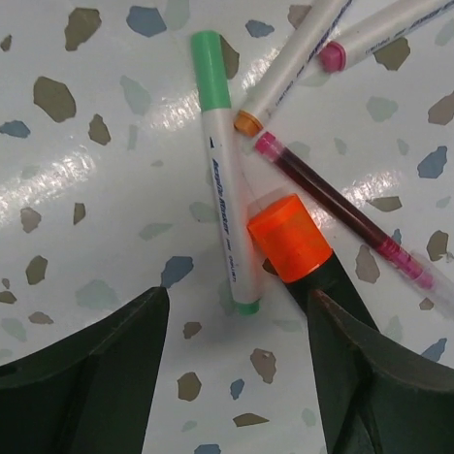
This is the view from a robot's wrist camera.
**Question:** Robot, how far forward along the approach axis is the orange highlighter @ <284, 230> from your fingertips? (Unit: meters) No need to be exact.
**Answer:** 0.03 m

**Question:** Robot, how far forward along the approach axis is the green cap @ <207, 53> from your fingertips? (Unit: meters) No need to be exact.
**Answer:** 0.08 m

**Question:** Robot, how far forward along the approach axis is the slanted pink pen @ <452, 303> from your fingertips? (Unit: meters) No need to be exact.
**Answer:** 0.02 m

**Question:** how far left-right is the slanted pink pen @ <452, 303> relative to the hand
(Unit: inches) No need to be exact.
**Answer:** right by 4 in

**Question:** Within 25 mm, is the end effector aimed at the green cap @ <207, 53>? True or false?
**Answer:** false

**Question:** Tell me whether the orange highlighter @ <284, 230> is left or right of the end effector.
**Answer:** right

